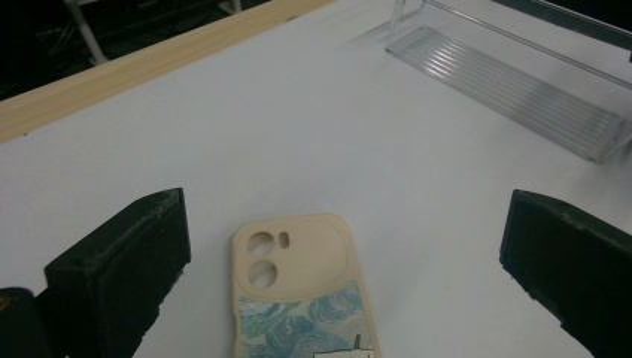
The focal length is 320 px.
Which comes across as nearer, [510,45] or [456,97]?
[456,97]

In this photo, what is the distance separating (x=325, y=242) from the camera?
0.227 meters

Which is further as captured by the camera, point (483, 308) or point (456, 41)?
point (456, 41)

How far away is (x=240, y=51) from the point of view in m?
0.376

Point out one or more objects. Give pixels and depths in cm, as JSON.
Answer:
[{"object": "phone case", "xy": [301, 287], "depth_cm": 20.6}]

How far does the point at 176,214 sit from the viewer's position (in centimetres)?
8.0

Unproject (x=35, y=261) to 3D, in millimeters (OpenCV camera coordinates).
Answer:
(-188, 55, 214)

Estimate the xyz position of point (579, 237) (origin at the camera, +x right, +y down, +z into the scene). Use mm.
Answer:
(55, 12, 67)

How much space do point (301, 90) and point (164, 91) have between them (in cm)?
13.9

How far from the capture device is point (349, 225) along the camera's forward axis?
0.245 meters

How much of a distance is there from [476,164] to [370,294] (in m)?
0.159

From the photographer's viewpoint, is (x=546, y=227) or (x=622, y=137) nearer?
(x=546, y=227)

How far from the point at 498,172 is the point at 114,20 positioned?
69.37 inches

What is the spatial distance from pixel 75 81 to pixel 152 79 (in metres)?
0.090

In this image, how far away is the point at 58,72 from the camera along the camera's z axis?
1180 mm

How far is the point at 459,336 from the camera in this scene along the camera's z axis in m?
0.202

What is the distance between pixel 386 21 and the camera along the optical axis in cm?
44.0

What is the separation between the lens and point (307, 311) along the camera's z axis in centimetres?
19.7
